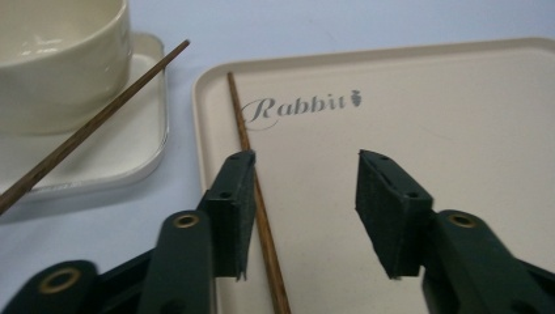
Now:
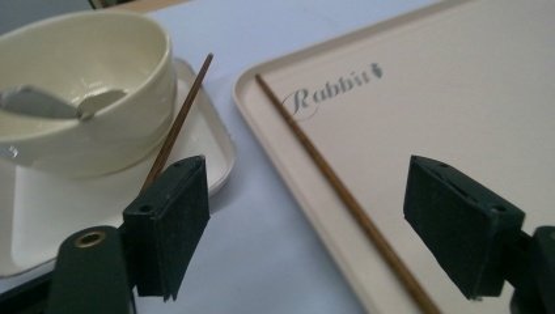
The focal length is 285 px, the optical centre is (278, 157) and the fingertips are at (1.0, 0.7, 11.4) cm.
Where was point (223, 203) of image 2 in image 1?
[136, 195]
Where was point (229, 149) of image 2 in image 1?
[162, 142]
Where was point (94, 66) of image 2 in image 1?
[61, 23]
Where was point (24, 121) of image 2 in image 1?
out of view
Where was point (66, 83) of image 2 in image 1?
[18, 35]
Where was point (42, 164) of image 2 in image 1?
out of view
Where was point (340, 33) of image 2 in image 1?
[332, 51]
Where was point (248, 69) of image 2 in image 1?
[220, 64]
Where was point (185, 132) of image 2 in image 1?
[129, 114]
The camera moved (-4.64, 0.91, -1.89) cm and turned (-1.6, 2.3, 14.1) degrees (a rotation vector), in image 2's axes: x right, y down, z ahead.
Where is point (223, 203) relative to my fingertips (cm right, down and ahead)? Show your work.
Match in image 1: (136, 195)
Lens distortion: small
Corrected for the turn = (136, 195) rotated by (1.6, -2.3, -14.1) degrees = (135, 223)
Parallax in x = 135 - 223 = -88 px
Pixels from centre = 135 - 278 = -143 px
Depth = (focal length * move right - pixels from centre * move ahead) / parallax = (285 * (-4.64) - (-143) * (-1.89)) / (-88) = (-1322.4 - 270.27) / (-88) = -1592.67 / (-88) = 18.1 cm
Right of the camera = (x - centre x) * depth / focal length = (223 - 278) * 18.1 / 285 = -3.5 cm
Down from the camera = (y - centre y) * depth / focal length = (203 - 157) * 18.1 / 285 = 2.9 cm
From the fingertips = (right, down, depth) - fingertips = (-3.5, 2.9, 18.1) - (1.0, 0.7, 11.4) = (-4.5, 2.2, 6.7) cm
Would the fingertips close on that exact spot? no
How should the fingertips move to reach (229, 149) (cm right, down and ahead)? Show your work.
Match in image 1: (162, 142)
Lens distortion: small
Corrected for the turn = (162, 142) rotated by (1.6, -2.3, -14.1) degrees = (147, 164)
Parallax in x = 147 - 229 = -82 px
Pixels from centre = 147 - 278 = -131 px
Depth = (focal length * move right - pixels from centre * move ahead) / parallax = (285 * (-4.64) - (-131) * (-1.89)) / (-82) = (-1322.4 - 247.59) / (-82) = -1569.99 / (-82) = 19.1 cm
Right of the camera = (x - centre x) * depth / focal length = (229 - 278) * 19.1 / 285 = -3.3 cm
Down from the camera = (y - centre y) * depth / focal length = (149 - 157) * 19.1 / 285 = -0.5 cm
From the fingertips = (right, down, depth) - fingertips = (-3.3, -0.5, 19.1) - (1.0, 0.7, 11.4) = (-4.3, -1.2, 7.7) cm
Would the fingertips close on that exact spot? no
